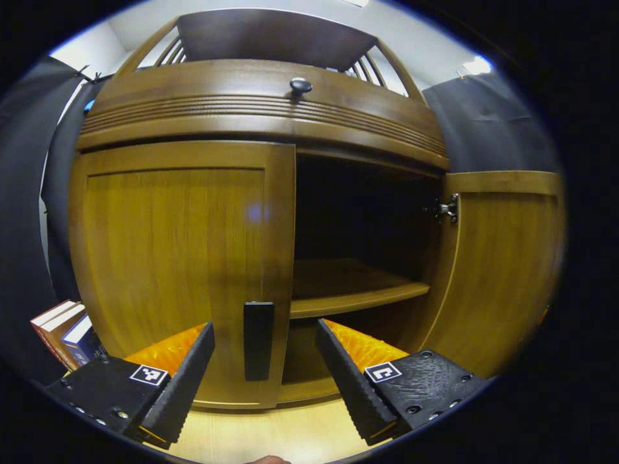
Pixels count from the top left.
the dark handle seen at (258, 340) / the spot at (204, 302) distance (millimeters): 77
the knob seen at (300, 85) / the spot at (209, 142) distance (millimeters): 122
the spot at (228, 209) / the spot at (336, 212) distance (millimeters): 376
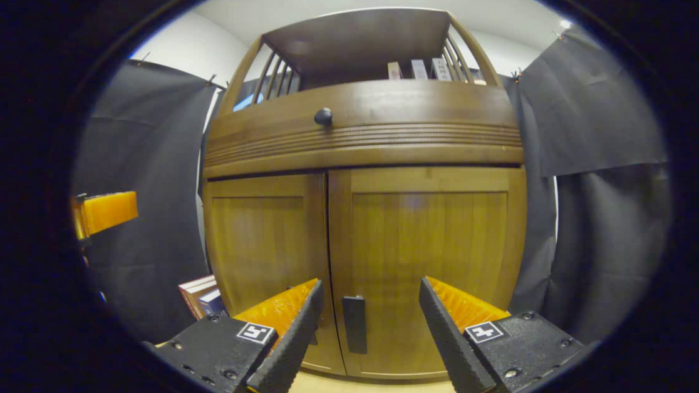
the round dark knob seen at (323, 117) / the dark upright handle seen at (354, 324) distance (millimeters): 344
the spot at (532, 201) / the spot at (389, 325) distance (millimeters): 934
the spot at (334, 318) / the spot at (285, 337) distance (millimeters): 242
